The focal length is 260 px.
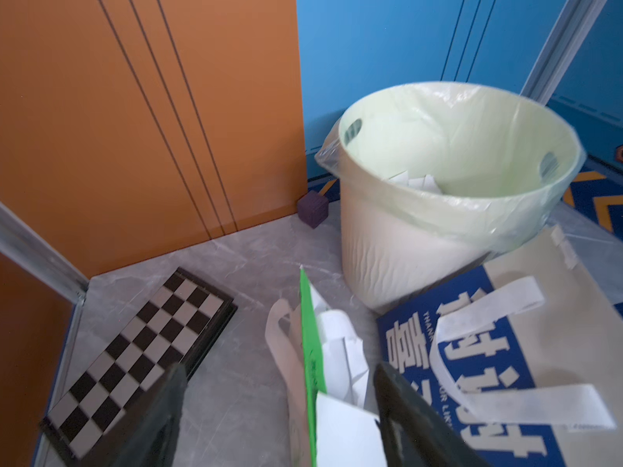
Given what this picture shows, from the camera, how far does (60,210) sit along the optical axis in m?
0.47

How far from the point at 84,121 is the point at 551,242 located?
64.3 cm

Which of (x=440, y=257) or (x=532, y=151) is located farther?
(x=532, y=151)

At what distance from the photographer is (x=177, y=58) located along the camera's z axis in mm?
389

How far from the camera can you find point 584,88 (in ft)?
2.11

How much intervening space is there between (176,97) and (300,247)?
0.38 metres

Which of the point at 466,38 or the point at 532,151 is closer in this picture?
the point at 532,151

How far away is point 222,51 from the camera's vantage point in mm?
408

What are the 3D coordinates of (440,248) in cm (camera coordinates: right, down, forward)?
(14.7, 1.6, 32.3)

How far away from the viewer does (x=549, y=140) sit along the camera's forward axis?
14.00 inches

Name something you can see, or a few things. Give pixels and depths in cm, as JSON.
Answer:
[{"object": "receipt", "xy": [347, 437], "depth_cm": 20.8}]

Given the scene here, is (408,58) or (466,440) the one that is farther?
(408,58)

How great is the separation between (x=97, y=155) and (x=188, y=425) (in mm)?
464

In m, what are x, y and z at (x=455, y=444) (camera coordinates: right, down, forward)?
(0.033, 0.046, 0.067)

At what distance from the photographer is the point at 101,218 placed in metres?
0.51

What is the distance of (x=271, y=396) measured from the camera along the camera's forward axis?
0.43m

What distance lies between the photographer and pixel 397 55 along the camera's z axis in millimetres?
537

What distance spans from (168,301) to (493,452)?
0.52 m
